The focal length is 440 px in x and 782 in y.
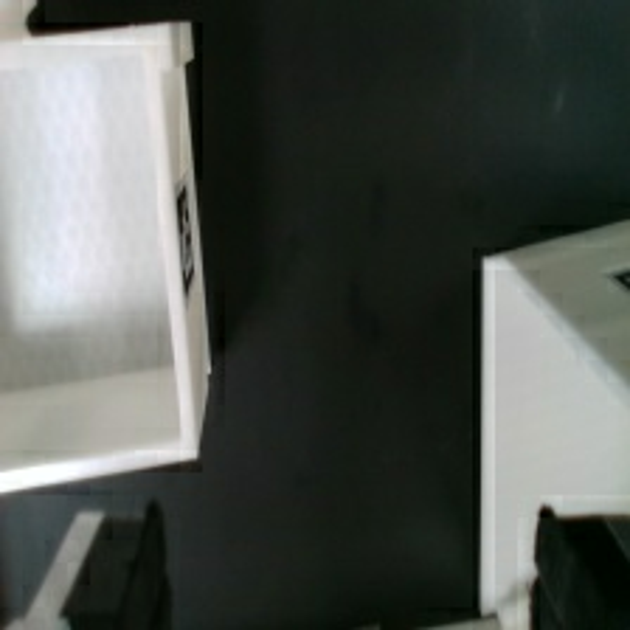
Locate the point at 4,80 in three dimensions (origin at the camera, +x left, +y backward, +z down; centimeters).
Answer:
(12.0, -16.9, -4.9)

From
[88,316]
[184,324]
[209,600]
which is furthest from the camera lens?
[209,600]

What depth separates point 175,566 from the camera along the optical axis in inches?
8.56

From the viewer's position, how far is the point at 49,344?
0.623 ft

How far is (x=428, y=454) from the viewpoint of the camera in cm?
22.2

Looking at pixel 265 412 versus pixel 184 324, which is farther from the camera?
pixel 265 412

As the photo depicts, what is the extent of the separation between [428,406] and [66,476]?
0.155 meters

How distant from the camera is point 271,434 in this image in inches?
8.27

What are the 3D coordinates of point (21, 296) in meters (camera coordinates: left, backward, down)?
(0.124, -0.185, -0.003)

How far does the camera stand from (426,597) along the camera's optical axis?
23.9 cm

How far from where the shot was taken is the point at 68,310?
188mm

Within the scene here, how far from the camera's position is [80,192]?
18.0 centimetres

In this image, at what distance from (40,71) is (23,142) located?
0.017 metres

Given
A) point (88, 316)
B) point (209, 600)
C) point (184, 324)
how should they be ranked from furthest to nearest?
1. point (209, 600)
2. point (88, 316)
3. point (184, 324)

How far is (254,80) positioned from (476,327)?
0.120 m

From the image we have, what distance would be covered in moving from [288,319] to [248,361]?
0.069ft

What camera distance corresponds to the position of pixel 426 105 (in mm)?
189

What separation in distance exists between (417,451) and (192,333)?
0.115 metres

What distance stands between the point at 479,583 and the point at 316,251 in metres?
0.139

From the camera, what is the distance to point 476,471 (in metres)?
0.227

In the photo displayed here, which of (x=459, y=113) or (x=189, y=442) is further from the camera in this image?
(x=459, y=113)

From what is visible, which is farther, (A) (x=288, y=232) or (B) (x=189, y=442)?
(A) (x=288, y=232)

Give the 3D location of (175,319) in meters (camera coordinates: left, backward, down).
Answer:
(0.051, -0.157, 0.002)
